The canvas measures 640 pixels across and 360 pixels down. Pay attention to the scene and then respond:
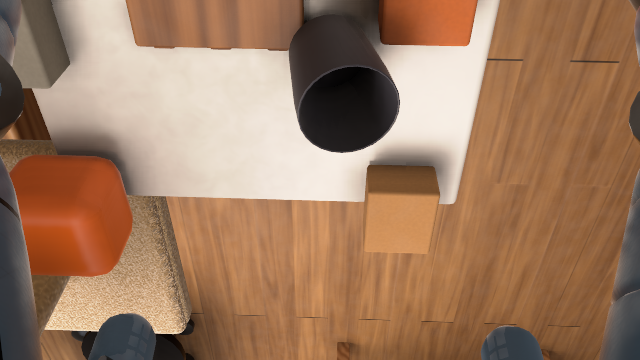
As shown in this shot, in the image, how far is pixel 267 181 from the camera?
0.743 meters

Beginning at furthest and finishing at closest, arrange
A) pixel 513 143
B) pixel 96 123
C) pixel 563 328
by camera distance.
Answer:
pixel 563 328 > pixel 513 143 > pixel 96 123

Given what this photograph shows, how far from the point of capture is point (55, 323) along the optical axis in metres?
1.156

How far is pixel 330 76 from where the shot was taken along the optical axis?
2.048 feet

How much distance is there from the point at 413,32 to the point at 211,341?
194.1cm

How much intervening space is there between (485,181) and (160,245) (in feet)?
3.333

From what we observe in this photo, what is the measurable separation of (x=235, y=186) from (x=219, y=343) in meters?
1.642

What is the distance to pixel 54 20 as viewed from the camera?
0.596 meters

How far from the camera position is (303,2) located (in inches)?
22.49

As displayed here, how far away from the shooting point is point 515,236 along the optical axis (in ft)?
5.798

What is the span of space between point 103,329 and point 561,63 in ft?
4.674

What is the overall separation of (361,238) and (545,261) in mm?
634

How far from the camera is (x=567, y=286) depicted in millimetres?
1914

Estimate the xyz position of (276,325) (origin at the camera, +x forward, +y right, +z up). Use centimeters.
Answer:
(212.9, -17.1, -57.2)

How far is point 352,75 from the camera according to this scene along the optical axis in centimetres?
62.8

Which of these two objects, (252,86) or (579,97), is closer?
(252,86)

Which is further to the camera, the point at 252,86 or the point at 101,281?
the point at 101,281

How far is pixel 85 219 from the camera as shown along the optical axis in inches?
25.39

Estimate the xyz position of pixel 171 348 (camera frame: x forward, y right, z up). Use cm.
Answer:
(207.8, -57.0, -64.7)

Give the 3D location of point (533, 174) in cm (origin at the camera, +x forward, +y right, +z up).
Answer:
(160.1, 63.2, 1.6)

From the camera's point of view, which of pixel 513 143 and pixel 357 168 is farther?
pixel 513 143

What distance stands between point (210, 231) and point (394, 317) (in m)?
0.784

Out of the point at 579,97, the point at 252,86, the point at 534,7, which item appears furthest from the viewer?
the point at 579,97
